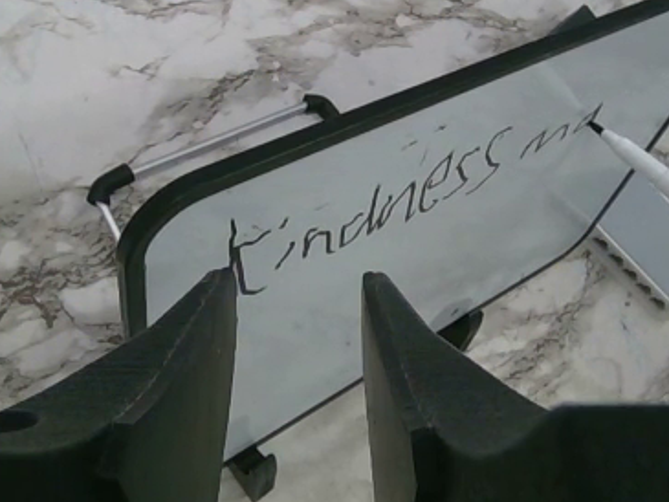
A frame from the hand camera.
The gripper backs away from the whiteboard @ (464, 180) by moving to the left.
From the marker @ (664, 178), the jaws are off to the left as seen in the photo.
